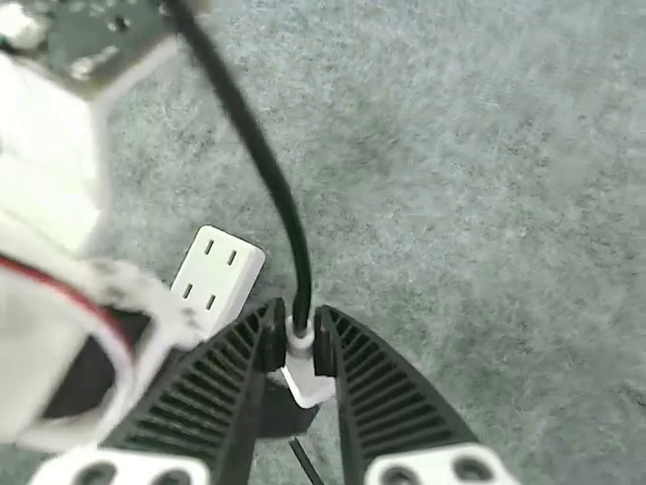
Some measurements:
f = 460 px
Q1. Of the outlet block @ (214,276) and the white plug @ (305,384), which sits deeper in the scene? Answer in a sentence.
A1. Between the outlet block @ (214,276) and the white plug @ (305,384), the object deeper in the scene is the outlet block.

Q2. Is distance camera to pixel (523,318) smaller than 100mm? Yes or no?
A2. No

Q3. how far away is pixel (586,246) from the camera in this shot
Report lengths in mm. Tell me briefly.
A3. From the lens, pixel (586,246) is about 228mm away.

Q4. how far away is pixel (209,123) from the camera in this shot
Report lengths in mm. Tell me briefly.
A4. Looking through the camera, pixel (209,123) is about 258mm away.

